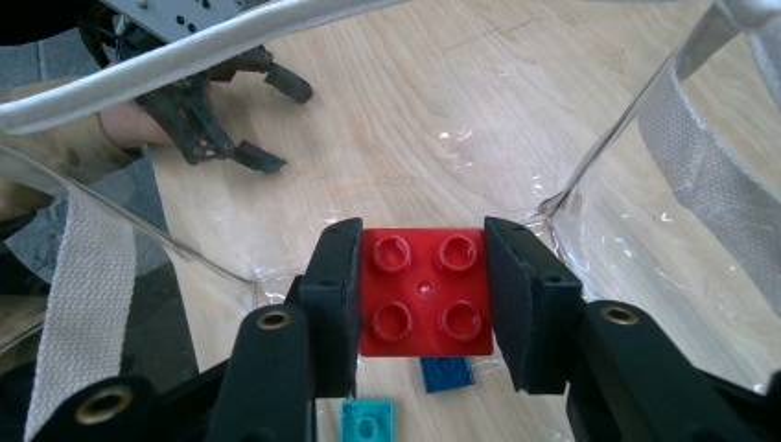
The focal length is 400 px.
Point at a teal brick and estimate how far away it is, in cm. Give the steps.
Location: (367, 420)
Edges: (339, 419), (393, 419)
Span in pixels = 393 - 339 = 54 px
Actual span: about 3.3 cm
Depth = focal length * actual span / span in pixels = 400 * 3.3 / 54 = 24.4 cm
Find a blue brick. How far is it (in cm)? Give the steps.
Location: (448, 372)
Edges: (422, 375), (474, 375)
Span in pixels = 474 - 422 = 52 px
Actual span: about 3.3 cm
Depth = focal length * actual span / span in pixels = 400 * 3.3 / 52 = 25.4 cm
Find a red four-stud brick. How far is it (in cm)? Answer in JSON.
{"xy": [424, 293], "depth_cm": 9.9}
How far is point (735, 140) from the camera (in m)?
0.317
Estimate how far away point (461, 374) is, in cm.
25.7
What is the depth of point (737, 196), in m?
0.131
